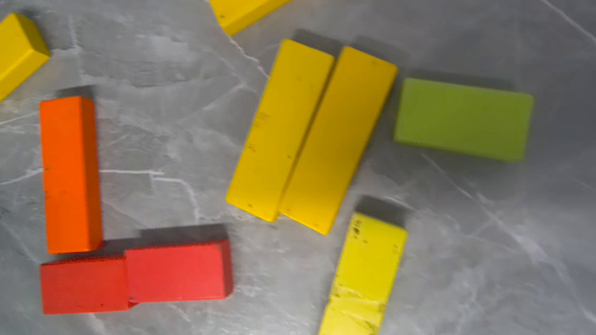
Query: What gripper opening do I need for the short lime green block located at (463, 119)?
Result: Roughly 3.1 cm.
